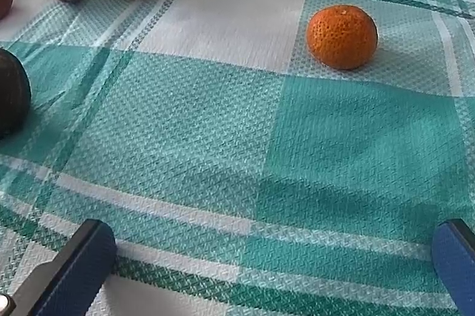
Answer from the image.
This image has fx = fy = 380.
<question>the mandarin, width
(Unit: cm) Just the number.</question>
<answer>3.1</answer>
